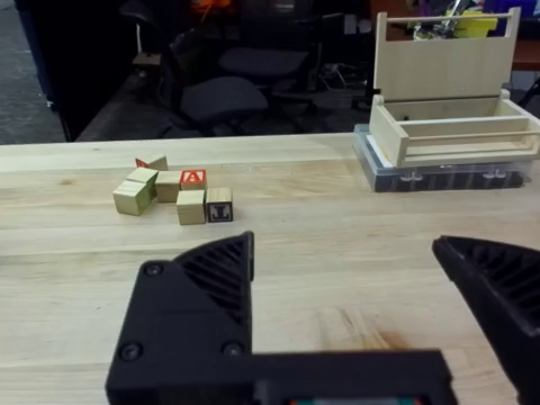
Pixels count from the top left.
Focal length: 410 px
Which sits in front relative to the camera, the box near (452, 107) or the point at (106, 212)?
the point at (106, 212)
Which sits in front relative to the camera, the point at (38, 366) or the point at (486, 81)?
the point at (38, 366)
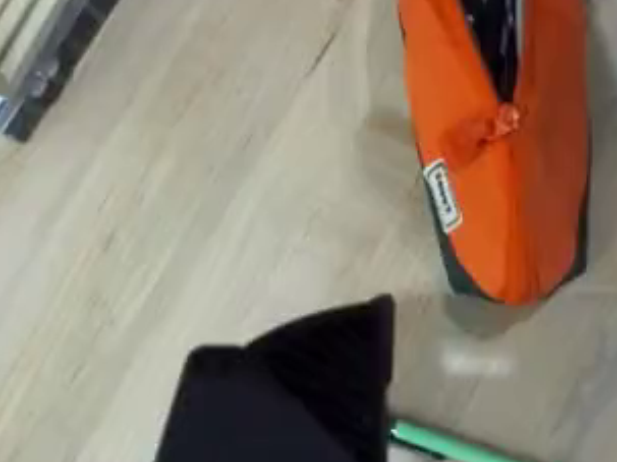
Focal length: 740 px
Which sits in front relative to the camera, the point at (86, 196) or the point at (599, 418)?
the point at (599, 418)
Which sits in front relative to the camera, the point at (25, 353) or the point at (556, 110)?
the point at (556, 110)
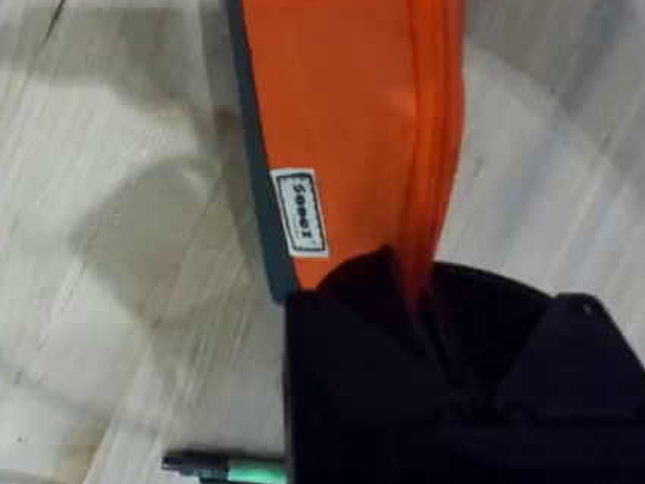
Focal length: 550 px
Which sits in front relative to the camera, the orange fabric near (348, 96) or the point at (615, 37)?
the orange fabric near (348, 96)
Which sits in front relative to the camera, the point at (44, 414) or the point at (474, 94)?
the point at (44, 414)
